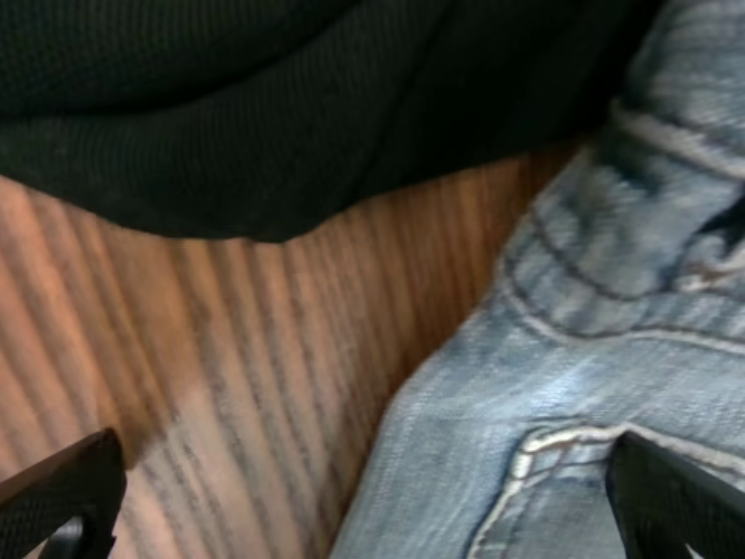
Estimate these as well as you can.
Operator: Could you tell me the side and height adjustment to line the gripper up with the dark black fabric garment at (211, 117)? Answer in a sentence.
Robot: Adjust 1.8 centimeters left and 6.3 centimeters up.
